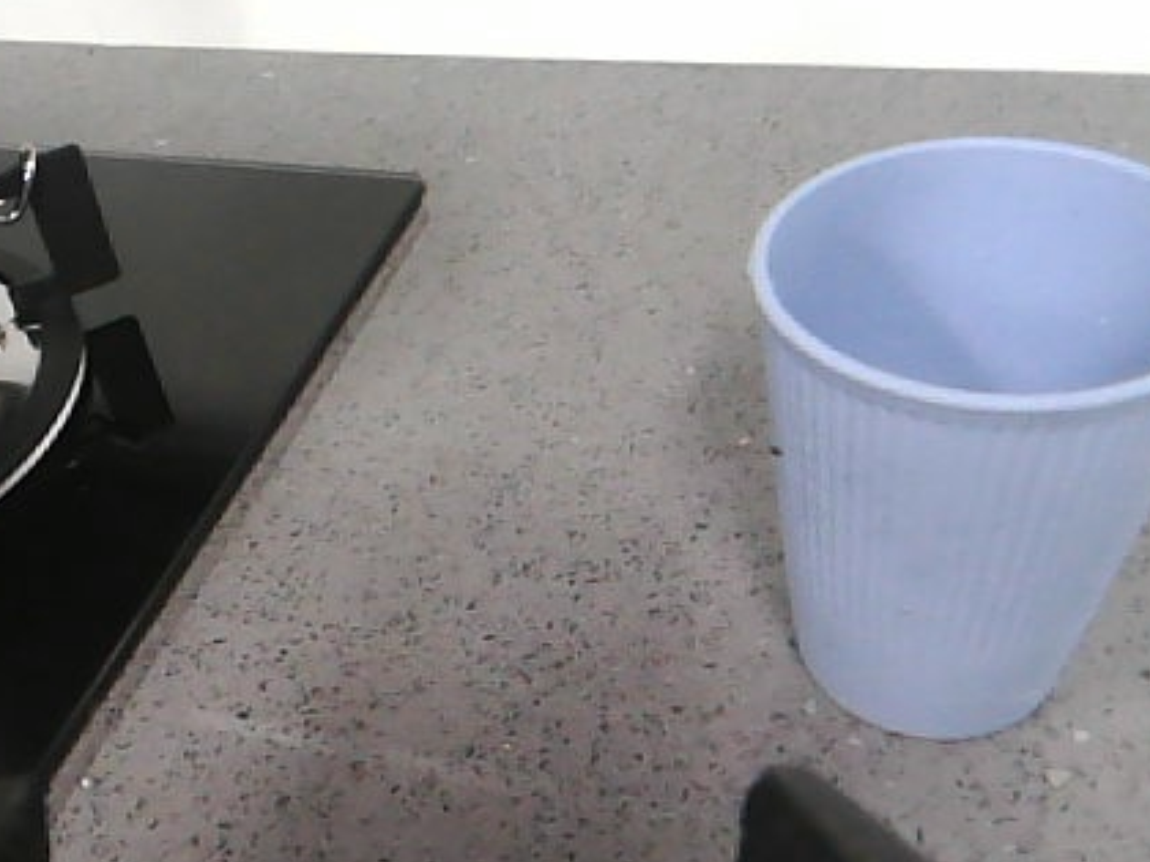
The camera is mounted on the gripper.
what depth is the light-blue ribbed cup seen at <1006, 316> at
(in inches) 11.0 in
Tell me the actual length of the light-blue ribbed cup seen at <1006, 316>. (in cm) 11.8 cm
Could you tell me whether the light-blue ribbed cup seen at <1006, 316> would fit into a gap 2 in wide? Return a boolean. false
